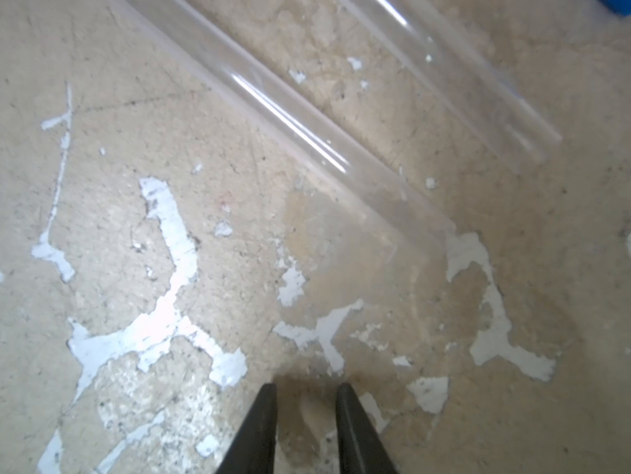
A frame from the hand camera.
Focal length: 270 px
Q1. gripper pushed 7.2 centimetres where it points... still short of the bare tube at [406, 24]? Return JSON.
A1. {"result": false}

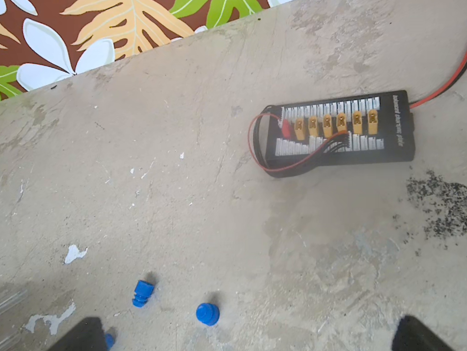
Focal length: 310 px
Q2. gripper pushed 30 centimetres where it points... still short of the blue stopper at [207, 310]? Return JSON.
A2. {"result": false}

